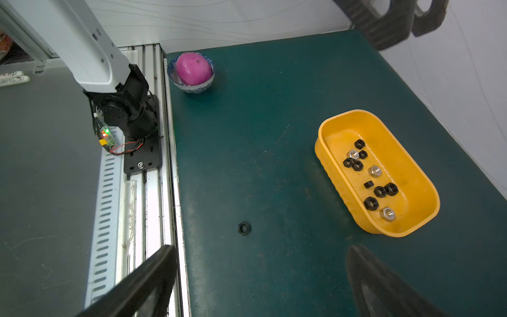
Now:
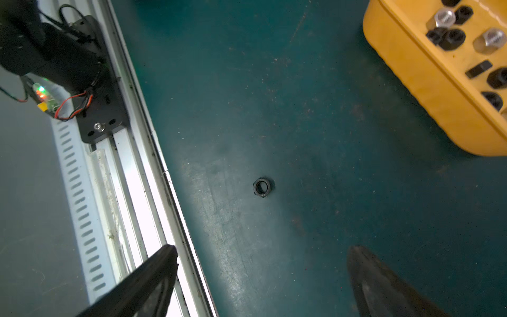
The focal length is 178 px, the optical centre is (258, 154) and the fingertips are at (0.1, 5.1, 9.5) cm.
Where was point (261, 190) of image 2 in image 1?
[242, 230]
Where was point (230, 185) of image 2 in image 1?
[222, 223]
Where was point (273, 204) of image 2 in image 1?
[249, 241]
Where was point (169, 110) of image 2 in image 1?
[192, 165]
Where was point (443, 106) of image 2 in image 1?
[349, 200]
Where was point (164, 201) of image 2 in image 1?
[170, 227]
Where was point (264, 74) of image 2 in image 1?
[257, 158]
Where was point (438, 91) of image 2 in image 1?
[346, 191]
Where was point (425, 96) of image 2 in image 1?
[341, 192]
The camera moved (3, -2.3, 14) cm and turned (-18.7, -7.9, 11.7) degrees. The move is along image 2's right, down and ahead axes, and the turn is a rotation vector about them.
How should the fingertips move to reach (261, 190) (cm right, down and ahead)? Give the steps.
Same point in image 1: (242, 230)
Lens distortion: small, but non-square pixels can throw off triangulation
Estimated depth: about 22.8 cm
Right of the camera: about 0.4 cm
Down from the camera: about 4.2 cm
From the fingertips = (right, down, depth) - fingertips = (0.4, 4.2, 22.8) - (0.1, 5.1, 9.5) = (0.3, -0.9, 13.3) cm
Would closing now pinch that exact spot? no
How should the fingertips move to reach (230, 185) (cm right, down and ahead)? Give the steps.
Same point in image 1: (222, 223)
Lens distortion: small, but non-square pixels can throw off triangulation
Estimated depth: about 23.4 cm
Right of the camera: about -3.7 cm
Down from the camera: about 3.8 cm
From the fingertips = (right, down, depth) - fingertips = (-3.7, 3.8, 23.4) - (0.1, 5.1, 9.5) = (-3.8, -1.3, 13.9) cm
Would closing now pinch that exact spot? no
